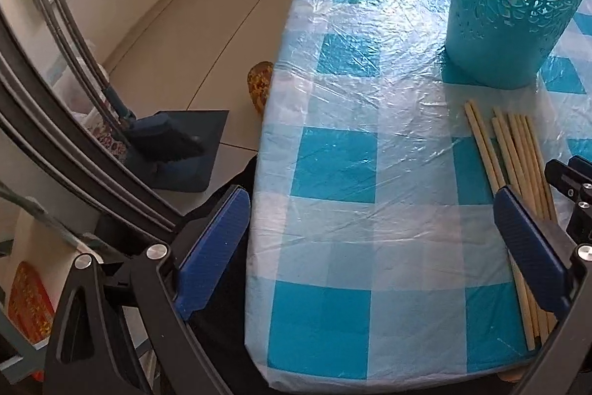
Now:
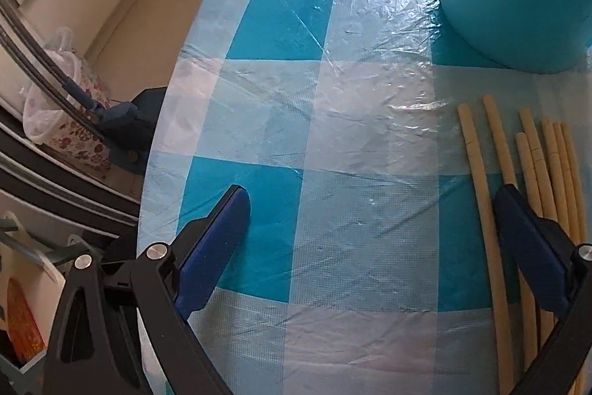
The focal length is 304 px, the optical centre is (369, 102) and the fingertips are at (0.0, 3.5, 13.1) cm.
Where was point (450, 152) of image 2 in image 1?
[456, 126]
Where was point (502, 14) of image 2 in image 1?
[482, 53]
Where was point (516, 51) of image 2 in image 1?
[490, 75]
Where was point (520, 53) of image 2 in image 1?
[492, 76]
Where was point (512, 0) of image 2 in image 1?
[487, 47]
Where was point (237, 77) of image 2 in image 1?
[327, 83]
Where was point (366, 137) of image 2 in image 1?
[410, 117]
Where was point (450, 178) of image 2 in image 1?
[457, 138]
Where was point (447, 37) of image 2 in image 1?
[450, 68]
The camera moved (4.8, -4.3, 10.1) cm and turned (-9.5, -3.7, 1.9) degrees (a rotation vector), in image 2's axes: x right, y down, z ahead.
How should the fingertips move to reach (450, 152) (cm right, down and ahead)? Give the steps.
Same point in image 1: (456, 126)
Lens distortion: small
Corrected for the turn = (456, 126) rotated by (9.5, 3.7, -1.9) degrees = (478, 72)
Shift in y = 72 - 152 = -80 px
Pixels from centre = 72 - 102 = -30 px
Depth = (focal length · move down - pixels from centre · move ahead) / shift = (304 · (-4.3) - (-30) · 10.1) / (-80) = (-1307.2 - (-303)) / (-80) = -1004.2 / (-80) = 12.6 cm
Right of the camera = (x - centre x) · depth / focal length = (450 - 369) · 12.6 / 304 = 3.4 cm
Down from the camera = (y - centre y) · depth / focal length = (152 - 102) · 12.6 / 304 = 2.1 cm
From the fingertips = (right, down, depth) - fingertips = (3.4, 2.1, 12.6) - (0.0, 3.5, 13.1) = (3.4, -1.4, -0.5) cm
Would the fingertips close on that exact spot? maybe
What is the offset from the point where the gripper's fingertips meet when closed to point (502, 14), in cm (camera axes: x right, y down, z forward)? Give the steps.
Same point in image 1: (482, 53)
Lens distortion: too large to triangulate
Depth by eye ≈ 12.3 cm
Right of the camera ≈ 5.9 cm
Down from the camera ≈ -4.0 cm
From the fingertips = (right, down, depth) - fingertips = (5.9, -4.0, 12.3) - (0.0, 3.5, 13.1) = (5.9, -7.5, -0.8) cm
Would the fingertips close on that exact spot? no
